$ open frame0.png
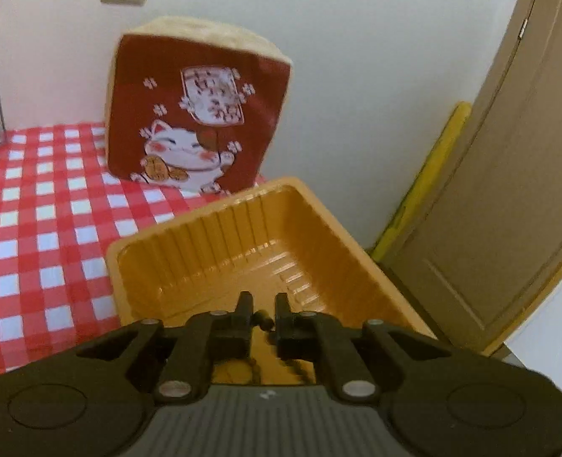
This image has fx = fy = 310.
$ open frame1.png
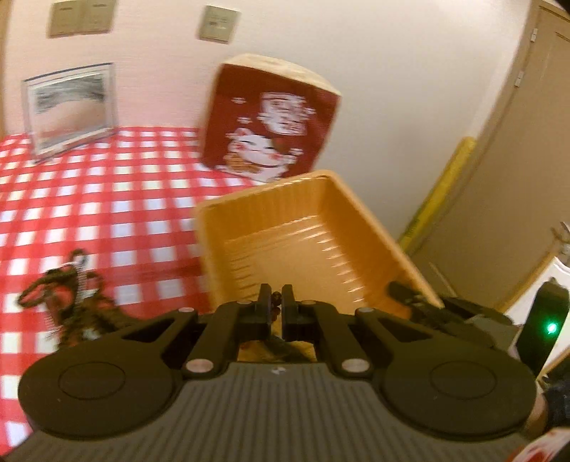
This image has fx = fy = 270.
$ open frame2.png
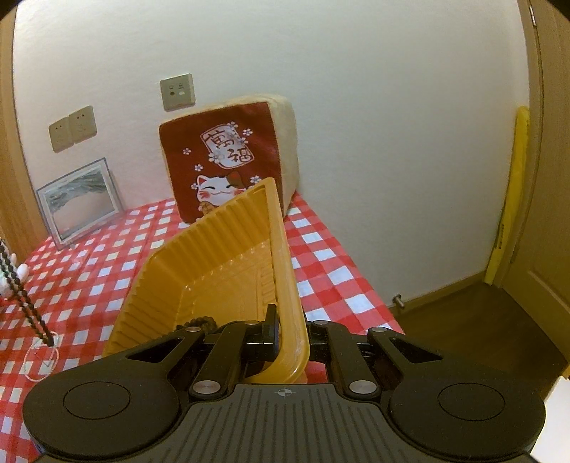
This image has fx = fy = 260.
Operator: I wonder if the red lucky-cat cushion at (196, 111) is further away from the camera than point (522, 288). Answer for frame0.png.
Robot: no
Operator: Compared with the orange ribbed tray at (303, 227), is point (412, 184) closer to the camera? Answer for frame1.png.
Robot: no
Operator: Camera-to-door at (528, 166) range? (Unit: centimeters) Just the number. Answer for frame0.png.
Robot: 105.0
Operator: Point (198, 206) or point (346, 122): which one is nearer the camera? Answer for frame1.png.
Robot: point (198, 206)
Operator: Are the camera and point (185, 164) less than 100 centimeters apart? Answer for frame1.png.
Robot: yes
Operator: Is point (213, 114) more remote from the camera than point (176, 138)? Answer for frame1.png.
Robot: no
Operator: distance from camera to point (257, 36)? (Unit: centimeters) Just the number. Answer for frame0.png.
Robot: 43.1
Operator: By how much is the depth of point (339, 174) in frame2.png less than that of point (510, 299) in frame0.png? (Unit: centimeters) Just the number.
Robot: 41.8
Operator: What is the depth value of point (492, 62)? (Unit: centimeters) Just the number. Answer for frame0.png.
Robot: 114.2
